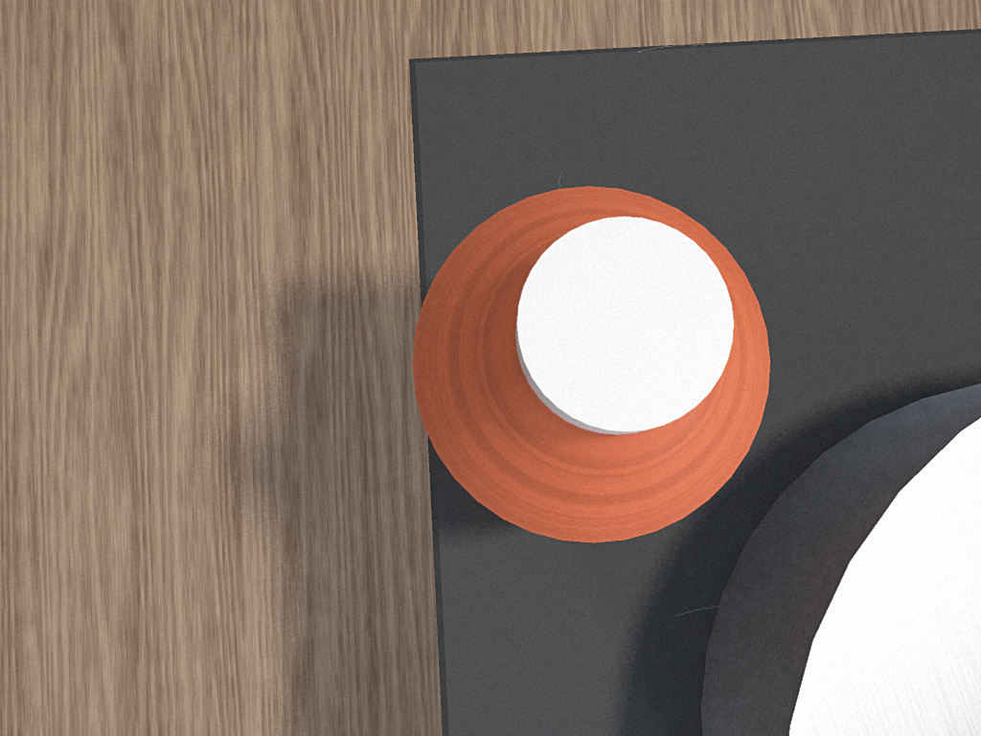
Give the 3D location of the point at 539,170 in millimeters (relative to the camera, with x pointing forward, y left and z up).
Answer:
(378, -15, 59)

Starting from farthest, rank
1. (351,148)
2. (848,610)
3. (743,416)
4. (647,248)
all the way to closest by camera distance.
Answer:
(351,148)
(848,610)
(743,416)
(647,248)

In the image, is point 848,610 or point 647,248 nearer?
point 647,248

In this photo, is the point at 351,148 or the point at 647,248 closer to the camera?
the point at 647,248

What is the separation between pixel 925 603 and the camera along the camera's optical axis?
362mm

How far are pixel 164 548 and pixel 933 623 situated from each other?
87.5cm

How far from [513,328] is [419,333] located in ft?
0.123

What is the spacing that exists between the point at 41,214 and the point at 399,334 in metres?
0.345

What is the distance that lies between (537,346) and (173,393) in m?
1.005

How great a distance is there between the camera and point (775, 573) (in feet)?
1.025

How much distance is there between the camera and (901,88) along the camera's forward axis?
38.0 centimetres

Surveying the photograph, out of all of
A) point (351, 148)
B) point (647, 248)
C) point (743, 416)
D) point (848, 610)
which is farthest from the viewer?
point (351, 148)

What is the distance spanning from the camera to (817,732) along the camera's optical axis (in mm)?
359

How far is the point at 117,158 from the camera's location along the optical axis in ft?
3.790

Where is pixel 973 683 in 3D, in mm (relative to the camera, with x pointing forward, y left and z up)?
(360, -138, -90)

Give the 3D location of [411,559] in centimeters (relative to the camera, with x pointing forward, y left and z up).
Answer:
(112.4, 7.0, -17.0)

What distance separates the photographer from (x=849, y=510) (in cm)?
28.2

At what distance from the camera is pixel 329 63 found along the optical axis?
1.163m

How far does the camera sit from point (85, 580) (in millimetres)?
1122

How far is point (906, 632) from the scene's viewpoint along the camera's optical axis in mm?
361

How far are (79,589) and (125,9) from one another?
53.2 centimetres

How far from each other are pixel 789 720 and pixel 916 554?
5.06 inches

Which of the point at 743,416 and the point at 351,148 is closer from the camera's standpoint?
the point at 743,416
